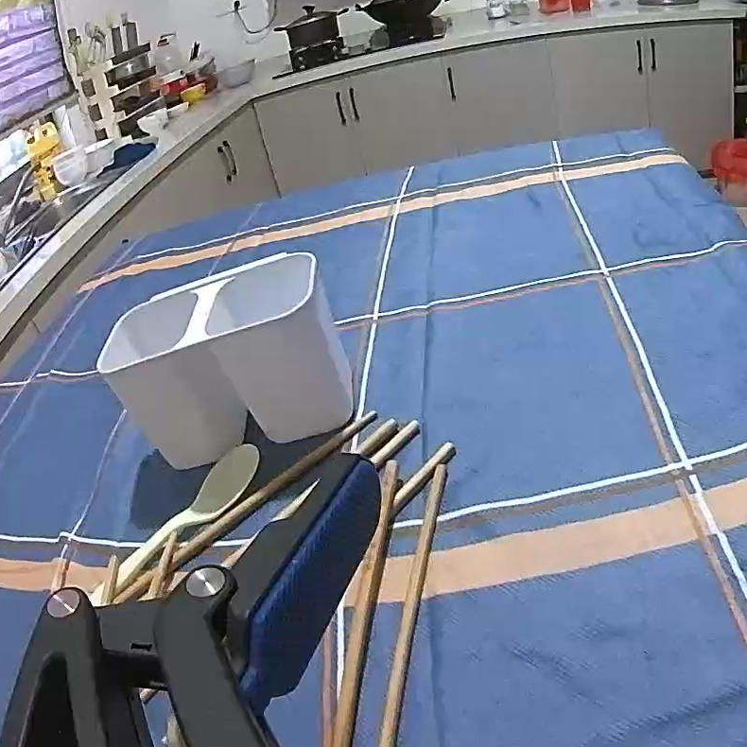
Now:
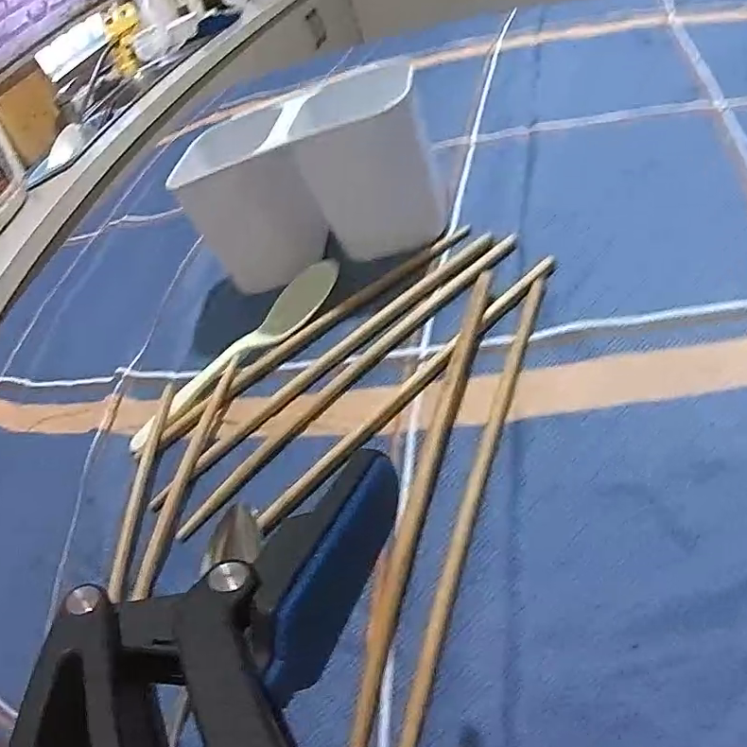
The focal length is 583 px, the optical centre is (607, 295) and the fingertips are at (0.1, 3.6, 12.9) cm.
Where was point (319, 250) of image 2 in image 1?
[240, 432]
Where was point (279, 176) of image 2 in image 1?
[199, 366]
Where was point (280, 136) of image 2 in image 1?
[198, 331]
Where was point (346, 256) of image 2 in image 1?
[266, 439]
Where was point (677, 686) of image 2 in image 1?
out of view
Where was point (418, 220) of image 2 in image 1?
[328, 407]
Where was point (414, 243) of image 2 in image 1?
[327, 427]
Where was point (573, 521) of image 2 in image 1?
[489, 683]
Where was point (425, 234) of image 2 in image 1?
[335, 418]
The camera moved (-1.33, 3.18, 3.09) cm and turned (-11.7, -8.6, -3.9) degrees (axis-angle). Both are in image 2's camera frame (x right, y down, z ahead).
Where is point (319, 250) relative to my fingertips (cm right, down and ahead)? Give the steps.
In image 1: (240, 432)
Lens distortion: too large to triangulate
Depth ≈ 31.4 cm
Right of the camera ≈ -17.1 cm
Down from the camera ≈ -2.7 cm
From the fingertips = (right, down, depth) - fingertips = (-17.1, -2.7, 31.4) - (0.1, 3.6, 12.9) = (-17.2, -6.3, 18.5) cm
Would closing now pinch that exact spot? no
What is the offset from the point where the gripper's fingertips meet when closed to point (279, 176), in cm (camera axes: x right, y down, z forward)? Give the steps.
In image 1: (199, 366)
Lens distortion: too large to triangulate
Depth ≈ 26.6 cm
Right of the camera ≈ -17.2 cm
Down from the camera ≈ -6.3 cm
From the fingertips = (right, down, depth) - fingertips = (-17.2, -6.3, 26.6) - (0.1, 3.6, 12.9) = (-17.3, -9.9, 13.7) cm
Would closing now pinch that exact spot? no
